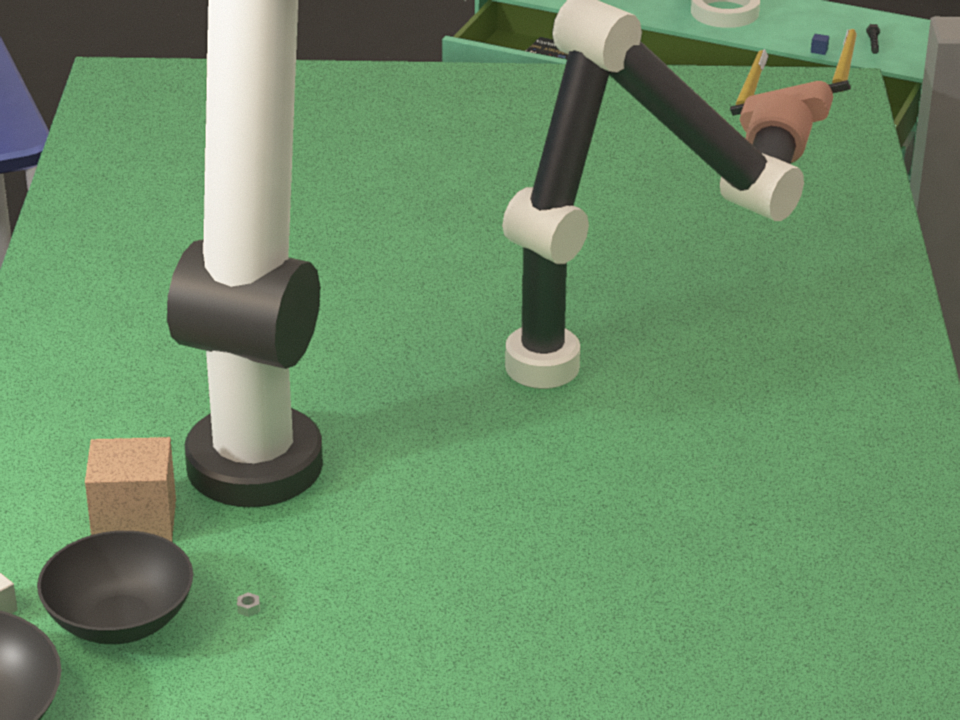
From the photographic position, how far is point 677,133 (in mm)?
2321

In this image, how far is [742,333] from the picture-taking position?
2.48m

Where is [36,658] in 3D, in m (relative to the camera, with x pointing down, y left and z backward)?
(0.256, 0.380, -2.015)

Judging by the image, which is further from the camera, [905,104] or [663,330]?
[905,104]

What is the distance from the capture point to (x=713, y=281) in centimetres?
256.4

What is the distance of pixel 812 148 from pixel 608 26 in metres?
0.65

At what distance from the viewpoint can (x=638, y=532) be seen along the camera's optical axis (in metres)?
2.20

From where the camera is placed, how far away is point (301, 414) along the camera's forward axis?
90.47 inches

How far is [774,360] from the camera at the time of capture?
2439 millimetres

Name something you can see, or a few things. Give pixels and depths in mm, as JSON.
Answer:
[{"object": "bowl", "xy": [115, 585], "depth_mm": 2128}]

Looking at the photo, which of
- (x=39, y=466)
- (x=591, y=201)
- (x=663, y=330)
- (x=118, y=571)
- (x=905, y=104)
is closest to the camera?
(x=118, y=571)

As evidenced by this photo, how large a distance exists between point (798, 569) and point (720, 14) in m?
1.58

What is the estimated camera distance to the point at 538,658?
2059mm

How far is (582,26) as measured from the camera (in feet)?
7.34

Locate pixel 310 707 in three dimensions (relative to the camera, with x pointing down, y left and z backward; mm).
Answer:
(296, 145, -2007)

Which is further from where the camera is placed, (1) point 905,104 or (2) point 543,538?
(1) point 905,104

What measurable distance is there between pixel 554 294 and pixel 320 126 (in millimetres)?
607

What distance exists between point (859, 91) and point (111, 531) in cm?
123.4
